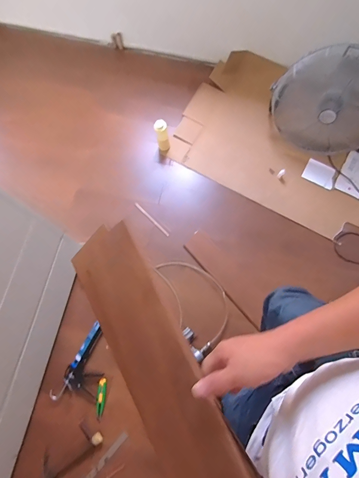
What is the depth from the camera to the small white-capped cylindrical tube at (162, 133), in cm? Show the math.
Edge pixels: (158, 119), (166, 151)
Physical size across the view ≈ 17.9 cm
Size in the image = √((166 − 158)² + (151 − 119)²) = 33 px
Focal length ≈ 290 px
Distance from the camera = focal length × physical size ÷ size in the image = 290 × 17.9 ÷ 33 = 157.3 cm
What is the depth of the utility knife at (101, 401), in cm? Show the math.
Edge pixels: (104, 377), (98, 419)
Physical size across the view ≈ 19.5 cm
Size in the image = √((104 − 98)² + (419 − 377)²) = 42 px
Distance from the camera = focal length × physical size ÷ size in the image = 290 × 19.5 ÷ 42 = 134.6 cm
